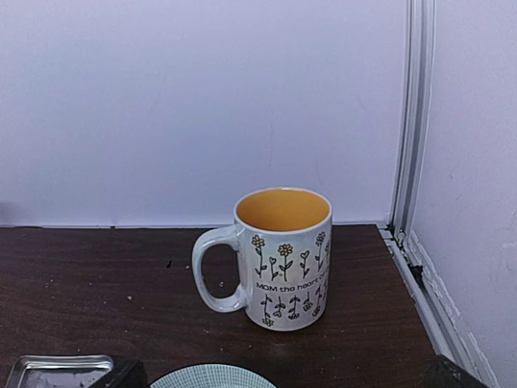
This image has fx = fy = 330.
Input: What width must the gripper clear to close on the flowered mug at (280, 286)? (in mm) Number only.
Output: 118
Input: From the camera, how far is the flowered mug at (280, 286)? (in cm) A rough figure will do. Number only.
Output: 27
